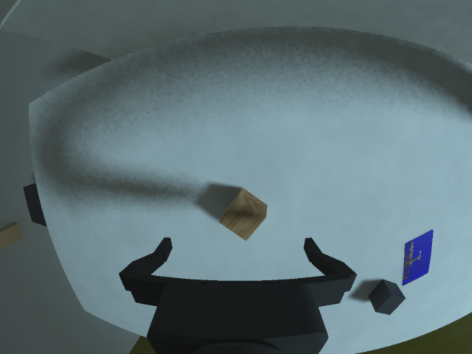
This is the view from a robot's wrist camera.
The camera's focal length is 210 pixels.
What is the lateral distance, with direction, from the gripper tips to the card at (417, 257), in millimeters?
right 263
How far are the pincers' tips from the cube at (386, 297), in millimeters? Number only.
232
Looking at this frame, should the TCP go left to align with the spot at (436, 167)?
no
